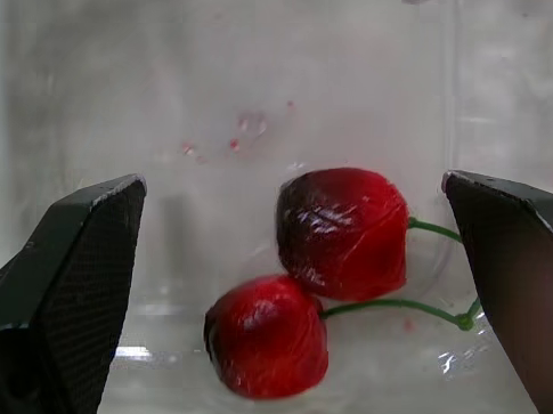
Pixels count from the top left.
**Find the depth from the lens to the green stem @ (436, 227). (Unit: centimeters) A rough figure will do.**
approximately 11 cm

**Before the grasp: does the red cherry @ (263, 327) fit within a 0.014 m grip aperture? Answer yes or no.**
no

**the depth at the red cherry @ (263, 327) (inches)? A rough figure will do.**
approximately 4 in

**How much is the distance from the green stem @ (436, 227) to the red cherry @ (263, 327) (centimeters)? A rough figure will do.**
approximately 5 cm

